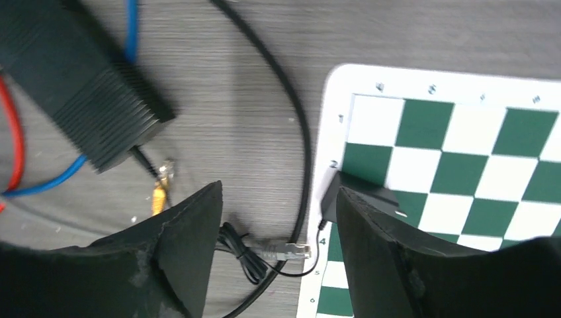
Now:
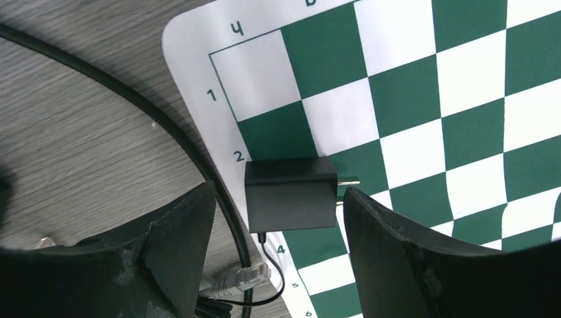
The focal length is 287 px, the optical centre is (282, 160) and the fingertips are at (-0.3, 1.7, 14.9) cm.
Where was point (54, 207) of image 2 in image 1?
[189, 142]
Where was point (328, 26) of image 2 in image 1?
[433, 111]
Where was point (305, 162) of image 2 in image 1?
[373, 187]
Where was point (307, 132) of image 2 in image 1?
[385, 168]
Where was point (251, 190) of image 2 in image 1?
[331, 191]
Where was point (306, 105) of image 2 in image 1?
[395, 151]
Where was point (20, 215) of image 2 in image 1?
[162, 138]
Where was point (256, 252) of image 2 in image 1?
[304, 236]
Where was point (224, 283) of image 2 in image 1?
[274, 248]
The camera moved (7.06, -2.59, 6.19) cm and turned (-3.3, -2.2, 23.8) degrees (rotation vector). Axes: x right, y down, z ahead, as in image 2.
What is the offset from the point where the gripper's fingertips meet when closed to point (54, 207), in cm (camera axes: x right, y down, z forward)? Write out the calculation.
In image 1: (189, 142)
Lens distortion: small
With the camera's turn undone = (189, 142) rotated by (3.3, 2.2, -23.8) degrees = (198, 163)
Parallax in x = 198 − 54 = 144 px
Pixels from centre = 198 − 282 = -84 px
Depth = (focal length × move right − pixels from centre × move ahead) / parallax = (287 × 7.06 − (-84) × 6.19) / 144 = (2026.22 − (-519.96)) / 144 = 2546.18 / 144 = 17.7 cm
Right of the camera = (x − centre x) × depth / focal length = (54 − 282) × 17.7 / 287 = -14.1 cm
Down from the camera = (y − centre y) × depth / focal length = (207 − 160) × 17.7 / 287 = 2.9 cm
Offset = (right, down, depth) − fingertips = (-14.1, 2.9, 17.7) − (-0.3, 1.7, 14.9) = (-13.8, 1.2, 2.8) cm
Is that point where the fingertips would close? no
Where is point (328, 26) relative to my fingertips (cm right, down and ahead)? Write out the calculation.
In image 1: (433, 111)
Lens distortion: small
With the camera's turn undone = (433, 111) rotated by (3.3, 2.2, -23.8) degrees = (412, 32)
Parallax in x = 412 − 328 = 84 px
Pixels from centre = 412 − 282 = 130 px
Depth = (focal length × move right − pixels from centre × move ahead) / parallax = (287 × 7.06 − 130 × 6.19) / 84 = (2026.22 − 804.7) / 84 = 1221.52 / 84 = 14.5 cm
Right of the camera = (x − centre x) × depth / focal length = (328 − 282) × 14.5 / 287 = 2.3 cm
Down from the camera = (y − centre y) × depth / focal length = (26 − 160) × 14.5 / 287 = -6.8 cm
Offset = (right, down, depth) − fingertips = (2.3, -6.8, 14.5) − (-0.3, 1.7, 14.9) = (2.6, -8.5, -0.4) cm
Is that point where the fingertips would close? no
